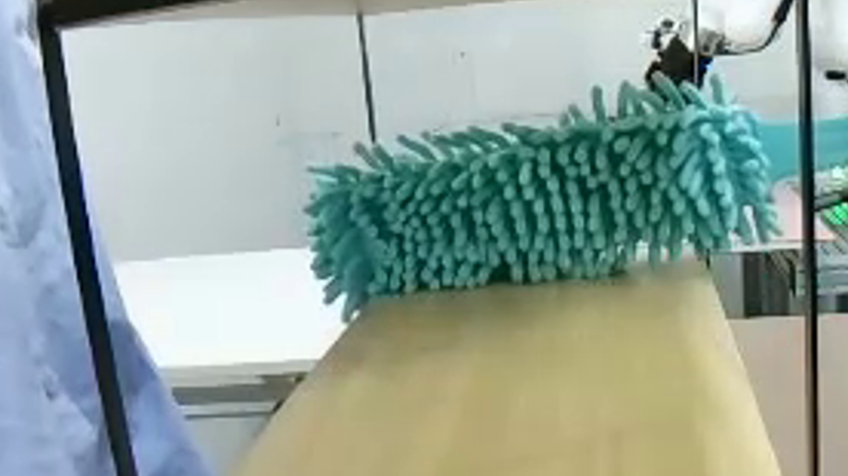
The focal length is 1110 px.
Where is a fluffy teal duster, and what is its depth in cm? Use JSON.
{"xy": [536, 191], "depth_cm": 63.7}
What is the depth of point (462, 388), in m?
0.47
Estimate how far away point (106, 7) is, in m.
0.28
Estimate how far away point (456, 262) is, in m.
0.66
